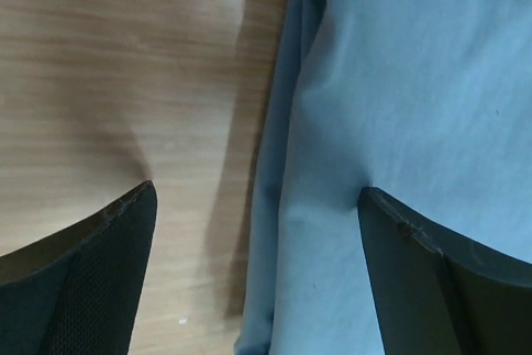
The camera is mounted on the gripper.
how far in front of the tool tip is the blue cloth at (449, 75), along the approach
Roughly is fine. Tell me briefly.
0.04 metres along the approach axis.
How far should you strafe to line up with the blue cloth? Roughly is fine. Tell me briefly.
Roughly 0.07 metres to the right for the blue cloth.
